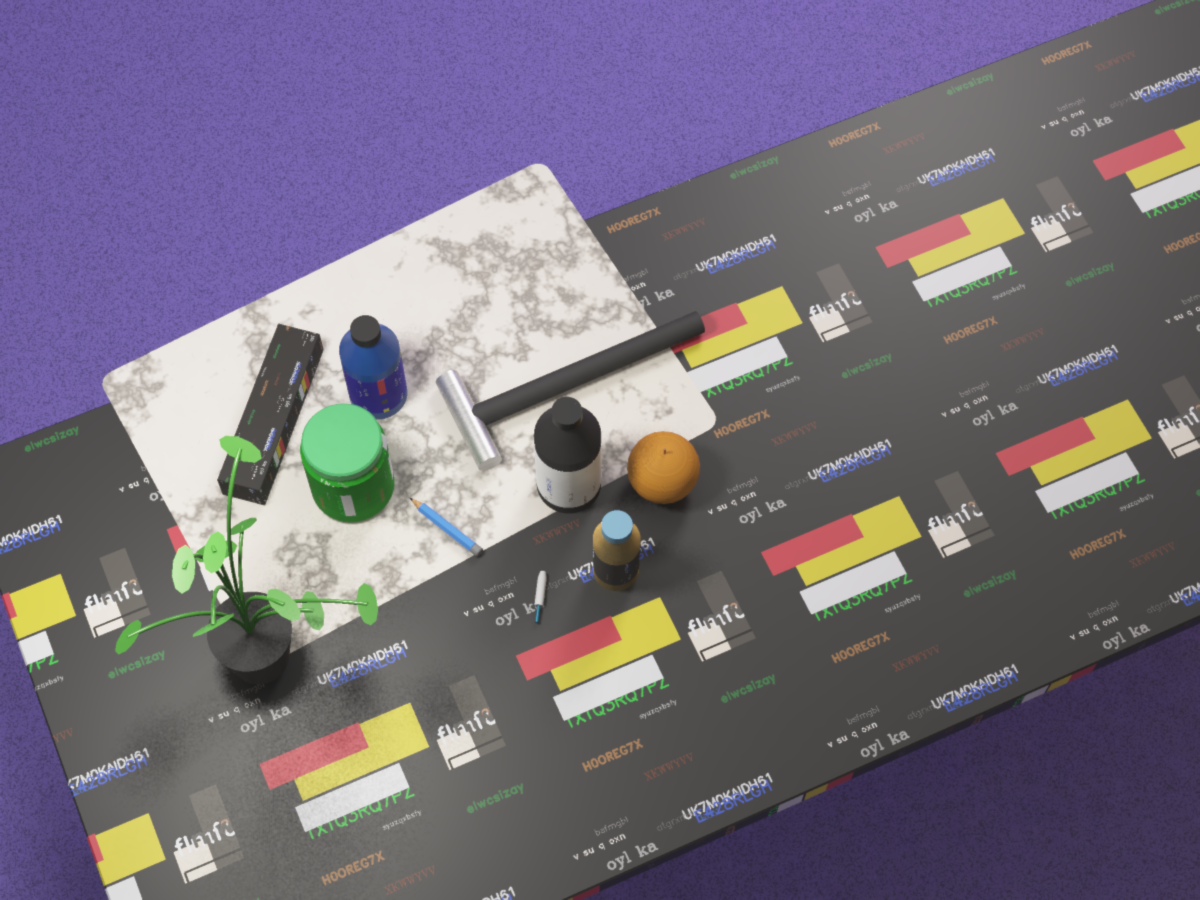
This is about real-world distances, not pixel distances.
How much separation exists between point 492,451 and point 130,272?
103.0 centimetres

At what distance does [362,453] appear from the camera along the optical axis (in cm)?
208.5

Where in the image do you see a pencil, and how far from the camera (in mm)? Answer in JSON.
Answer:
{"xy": [448, 527], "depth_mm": 2164}

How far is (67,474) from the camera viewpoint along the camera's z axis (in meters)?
2.200

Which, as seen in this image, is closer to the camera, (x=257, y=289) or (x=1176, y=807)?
(x=1176, y=807)

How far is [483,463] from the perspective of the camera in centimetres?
218.4

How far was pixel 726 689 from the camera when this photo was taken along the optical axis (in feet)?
6.898

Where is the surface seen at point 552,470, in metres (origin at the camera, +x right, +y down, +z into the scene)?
(-0.047, 0.020, 2.094)

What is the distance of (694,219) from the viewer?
2.332 meters

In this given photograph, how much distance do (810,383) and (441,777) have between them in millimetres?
571

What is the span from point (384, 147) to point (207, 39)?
1.094 feet

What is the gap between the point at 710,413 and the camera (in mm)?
2231

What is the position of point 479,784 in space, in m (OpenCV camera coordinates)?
(-0.117, 0.324, 2.061)

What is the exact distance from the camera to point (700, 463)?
220.7 centimetres

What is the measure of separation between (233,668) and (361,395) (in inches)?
12.64

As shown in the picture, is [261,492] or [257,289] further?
[257,289]

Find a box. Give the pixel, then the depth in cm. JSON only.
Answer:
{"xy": [273, 411], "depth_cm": 218.8}

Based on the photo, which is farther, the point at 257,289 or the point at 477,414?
the point at 257,289

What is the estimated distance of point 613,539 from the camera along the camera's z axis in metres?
2.047
